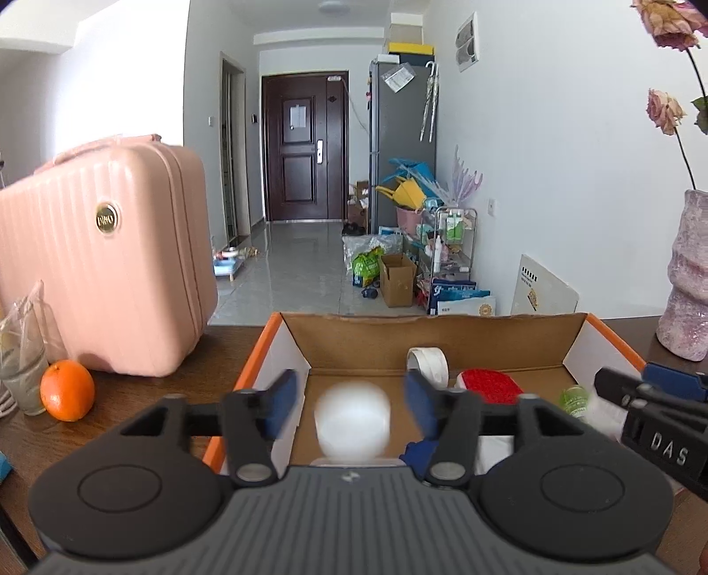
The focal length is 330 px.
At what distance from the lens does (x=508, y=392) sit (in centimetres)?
22.9

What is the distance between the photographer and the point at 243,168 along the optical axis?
11.385 feet

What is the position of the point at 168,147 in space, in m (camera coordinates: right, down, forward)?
(-0.179, -0.143, 0.264)

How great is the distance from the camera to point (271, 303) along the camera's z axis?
2225 millimetres

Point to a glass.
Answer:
[21, 367]

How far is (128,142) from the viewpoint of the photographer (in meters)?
0.257

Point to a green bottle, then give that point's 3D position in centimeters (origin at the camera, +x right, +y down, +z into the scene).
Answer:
(574, 398), at (19.1, 9.0, 23.0)

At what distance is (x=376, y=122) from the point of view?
8.135ft

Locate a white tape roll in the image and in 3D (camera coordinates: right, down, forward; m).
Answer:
(428, 360), at (0.064, 0.056, 0.273)

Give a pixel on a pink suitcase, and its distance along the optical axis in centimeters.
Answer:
(101, 256), 22.7 centimeters

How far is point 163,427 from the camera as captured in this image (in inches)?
3.13

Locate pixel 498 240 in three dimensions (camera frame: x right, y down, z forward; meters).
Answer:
(0.715, -0.266, 1.503)

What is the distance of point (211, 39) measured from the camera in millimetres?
2106

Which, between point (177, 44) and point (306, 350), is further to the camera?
point (177, 44)

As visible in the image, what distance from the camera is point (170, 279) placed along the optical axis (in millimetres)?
264

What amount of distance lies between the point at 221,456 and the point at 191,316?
19.3cm

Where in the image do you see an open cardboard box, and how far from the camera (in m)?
(442, 335), 0.302 m

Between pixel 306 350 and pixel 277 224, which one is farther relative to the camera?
pixel 277 224

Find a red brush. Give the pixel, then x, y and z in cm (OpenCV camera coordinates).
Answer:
[489, 382], at (11.3, 7.3, 25.0)

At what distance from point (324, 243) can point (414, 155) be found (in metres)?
1.386

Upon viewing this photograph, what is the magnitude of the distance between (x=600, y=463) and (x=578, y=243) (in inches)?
43.00

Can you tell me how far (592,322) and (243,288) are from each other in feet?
7.974

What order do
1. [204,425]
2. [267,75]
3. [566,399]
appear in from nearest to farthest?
[204,425] → [566,399] → [267,75]
